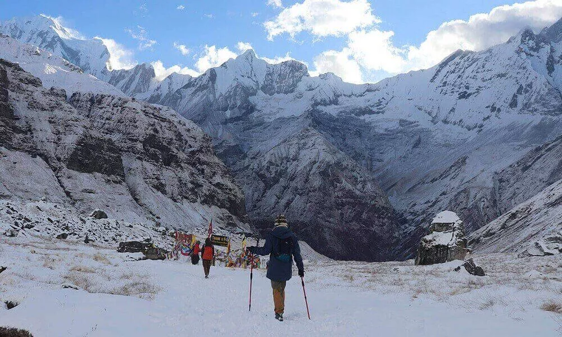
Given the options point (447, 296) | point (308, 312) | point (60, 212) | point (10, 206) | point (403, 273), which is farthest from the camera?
point (60, 212)

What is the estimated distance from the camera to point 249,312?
10.2 m

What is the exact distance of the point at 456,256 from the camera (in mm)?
34344

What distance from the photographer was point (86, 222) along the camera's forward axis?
5941 cm

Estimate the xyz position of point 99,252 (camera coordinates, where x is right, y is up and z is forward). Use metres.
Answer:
(-11.90, -5.50, 26.62)

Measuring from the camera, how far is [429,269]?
2647 cm

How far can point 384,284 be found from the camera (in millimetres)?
17062

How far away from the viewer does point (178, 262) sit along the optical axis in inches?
1184

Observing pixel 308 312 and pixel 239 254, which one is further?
pixel 239 254

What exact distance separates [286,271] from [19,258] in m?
11.9

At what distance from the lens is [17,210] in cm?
4541

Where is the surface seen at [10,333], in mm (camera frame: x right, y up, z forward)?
(-3710, -2266, 5590)

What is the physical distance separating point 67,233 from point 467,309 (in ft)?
153

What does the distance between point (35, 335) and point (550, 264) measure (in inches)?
1331

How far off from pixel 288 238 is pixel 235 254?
52064 mm

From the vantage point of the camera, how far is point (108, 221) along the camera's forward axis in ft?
215

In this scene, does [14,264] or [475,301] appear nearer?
[475,301]

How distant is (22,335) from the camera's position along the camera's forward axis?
221 inches

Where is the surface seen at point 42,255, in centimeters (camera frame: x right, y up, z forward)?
(-1057, -388, 1806)

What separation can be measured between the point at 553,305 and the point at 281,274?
6004mm

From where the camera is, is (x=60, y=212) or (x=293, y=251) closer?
(x=293, y=251)

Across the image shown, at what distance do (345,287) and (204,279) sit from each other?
20.2ft

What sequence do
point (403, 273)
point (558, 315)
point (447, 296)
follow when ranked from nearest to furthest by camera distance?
point (558, 315), point (447, 296), point (403, 273)
